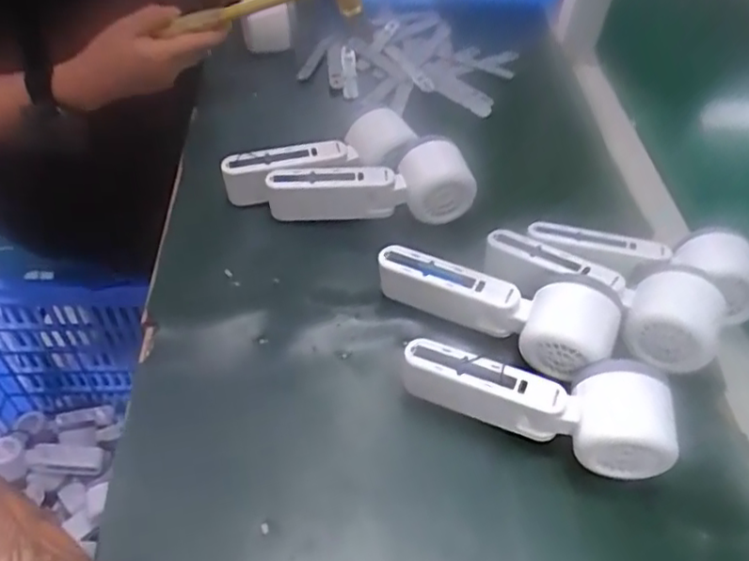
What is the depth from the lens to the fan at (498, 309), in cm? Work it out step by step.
Opposite edges: (381, 290), (620, 329)
Real size parallel to the image plane ≈ 17.1 cm
Size in pixels = √((620 - 381)² + (329 - 290)²) = 242 px
Focal length ≈ 630 px
Distance = focal length × real size / size in pixels = 630 × 17.1 / 242 = 44.5 cm
